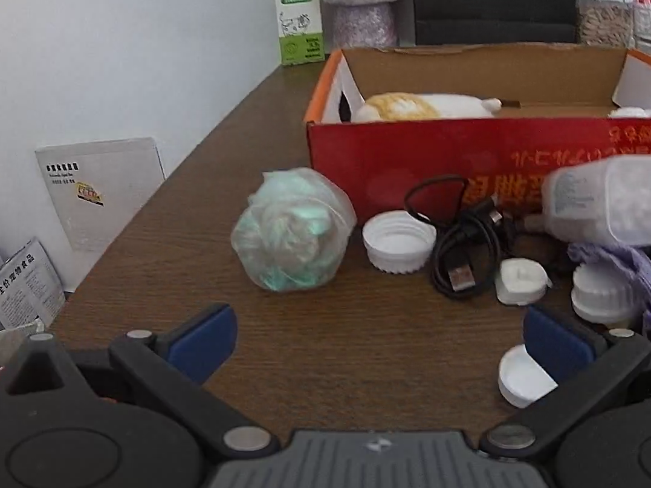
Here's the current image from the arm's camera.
Query: From the camera's view, does putting your hand on the right side of the plush toy and pushing move the plush toy toward the bagged green wad?
Result: yes
Query: If the plush toy and the bagged green wad are sorted by x with reverse=True, which ends up last, the bagged green wad or the plush toy?
Result: the bagged green wad
Query: If the photo were rotated 90 degrees clockwise, which would be further left: the bagged green wad or the plush toy?
Result: the bagged green wad
